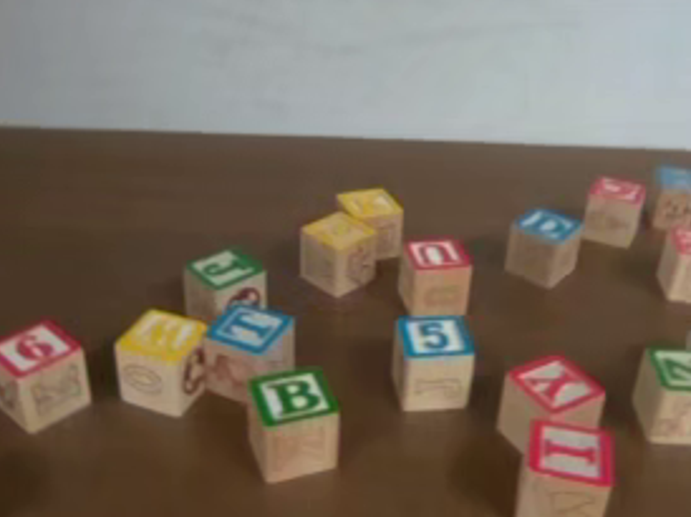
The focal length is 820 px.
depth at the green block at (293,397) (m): 0.325
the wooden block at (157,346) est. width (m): 0.037
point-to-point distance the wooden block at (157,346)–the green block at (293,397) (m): 0.066
